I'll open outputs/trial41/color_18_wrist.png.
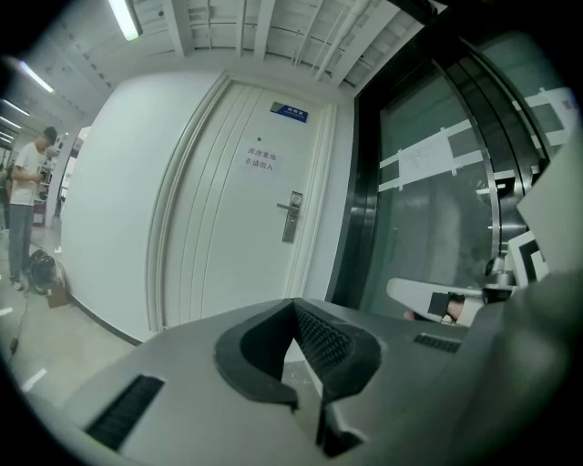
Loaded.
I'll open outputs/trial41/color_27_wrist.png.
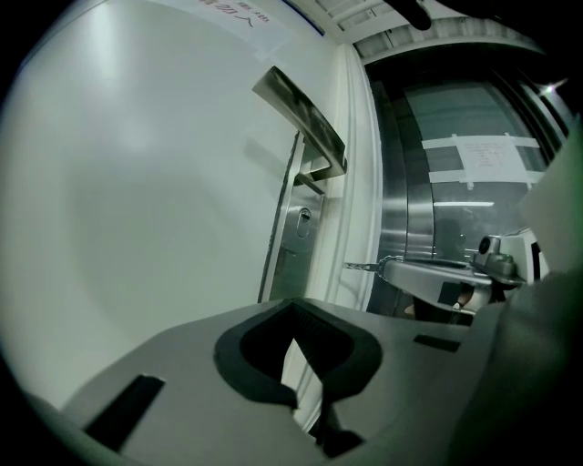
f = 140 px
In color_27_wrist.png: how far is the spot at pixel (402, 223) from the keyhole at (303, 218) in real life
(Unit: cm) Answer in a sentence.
Measured in 3D, the distance from the keyhole at (303, 218) to the spot at pixel (402, 223) is 39.5 centimetres.
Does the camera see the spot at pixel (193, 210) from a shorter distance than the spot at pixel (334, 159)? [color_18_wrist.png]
Yes
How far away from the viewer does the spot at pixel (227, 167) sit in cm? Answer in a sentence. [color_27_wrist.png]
Looking through the camera, the spot at pixel (227, 167) is about 11.5 centimetres away.
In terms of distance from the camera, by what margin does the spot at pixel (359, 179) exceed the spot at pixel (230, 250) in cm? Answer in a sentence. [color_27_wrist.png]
Depth-wise, the spot at pixel (359, 179) exceeds the spot at pixel (230, 250) by 11.2 centimetres.
